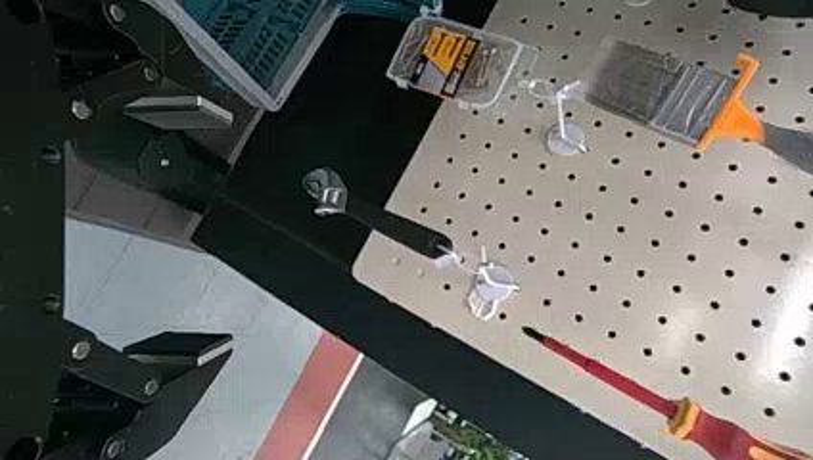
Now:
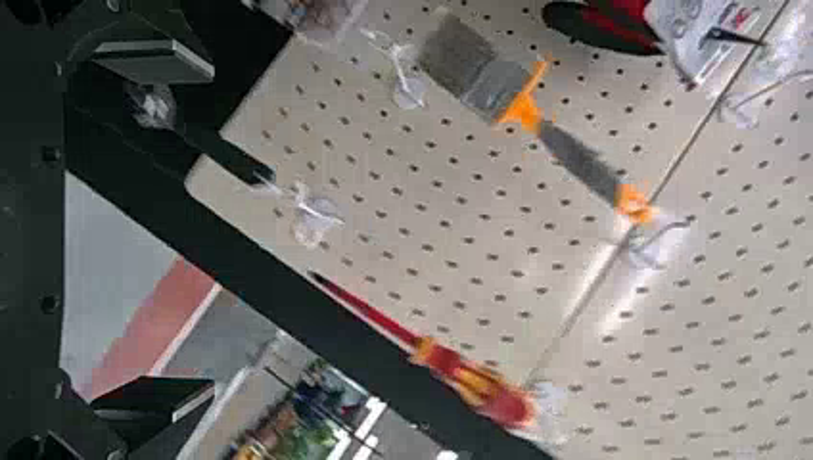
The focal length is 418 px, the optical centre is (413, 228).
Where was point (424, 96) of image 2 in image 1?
[584, 140]
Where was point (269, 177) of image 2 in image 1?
[447, 244]
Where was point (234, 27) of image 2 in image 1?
[378, 119]
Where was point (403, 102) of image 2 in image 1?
[562, 150]
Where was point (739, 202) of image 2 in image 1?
out of view
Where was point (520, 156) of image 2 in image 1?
[718, 182]
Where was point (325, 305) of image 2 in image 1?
[508, 386]
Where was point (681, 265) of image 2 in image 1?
out of view
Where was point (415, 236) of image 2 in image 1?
[606, 292]
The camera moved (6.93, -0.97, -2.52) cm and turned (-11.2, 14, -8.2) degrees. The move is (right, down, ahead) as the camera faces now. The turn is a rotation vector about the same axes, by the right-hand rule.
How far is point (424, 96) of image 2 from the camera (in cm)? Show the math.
Same point in image 1: (584, 140)
Lens distortion: small
Corrected for the turn = (584, 140) rotated by (11.2, -14, 8.2) degrees = (496, 78)
Disparity in x = 496 - 424 = 72 px
Pixels from centre = 496 - 413 = 83 px
Depth = (focal length * move right - pixels from centre * move ahead) / disparity = (418 * 6.93 - 83 * (-2.52)) / 72 = (2896.74 - (-209.16)) / 72 = 3105.9 / 72 = 43.1 cm
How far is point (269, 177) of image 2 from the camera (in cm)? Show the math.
Same point in image 1: (447, 244)
Lens distortion: small
Corrected for the turn = (447, 244) rotated by (11.2, -14, 8.2) degrees = (347, 159)
Disparity in x = 347 - 269 = 78 px
Pixels from centre = 347 - 413 = -66 px
Depth = (focal length * move right - pixels from centre * move ahead) / disparity = (418 * 6.93 - (-66) * (-2.52)) / 78 = (2896.74 - 166.32) / 78 = 2730.42 / 78 = 35.0 cm
